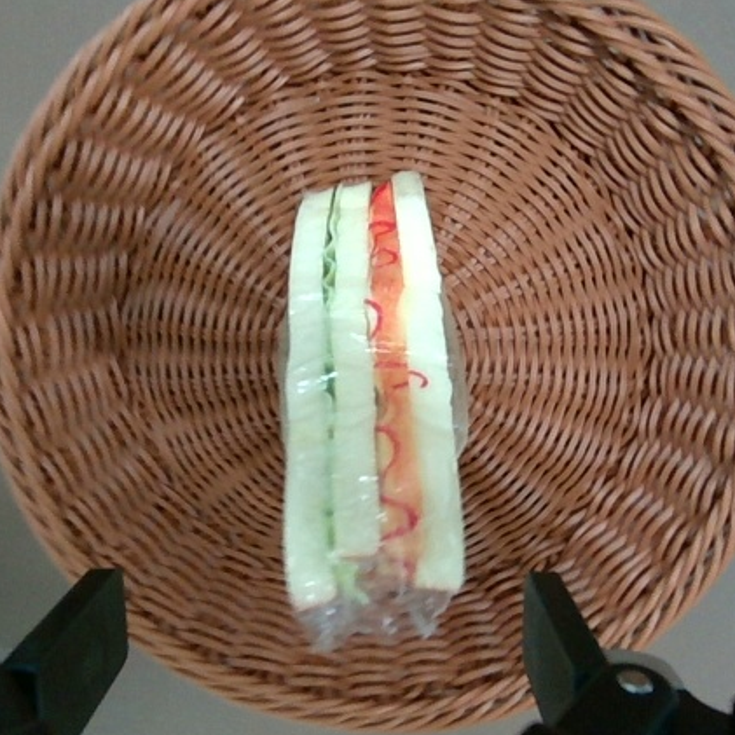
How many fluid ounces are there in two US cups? 16 US fluid ounces
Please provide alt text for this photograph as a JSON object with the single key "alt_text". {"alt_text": "A plastic-wrapped sandwich lying in a round woven basket, with dark gripper fingers at the lower edge."}
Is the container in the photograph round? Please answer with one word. Yes
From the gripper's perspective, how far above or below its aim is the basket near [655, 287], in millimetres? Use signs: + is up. 65
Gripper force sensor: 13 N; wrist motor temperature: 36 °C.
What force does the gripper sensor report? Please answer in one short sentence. The gripper force sensor reports 13 N.
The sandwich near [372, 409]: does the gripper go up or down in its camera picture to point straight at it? up
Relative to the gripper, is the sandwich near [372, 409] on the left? no
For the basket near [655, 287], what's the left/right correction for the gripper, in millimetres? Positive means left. -123
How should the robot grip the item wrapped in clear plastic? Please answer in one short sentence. It should grip the item gently by its sides so that the soft contents are not crushed.
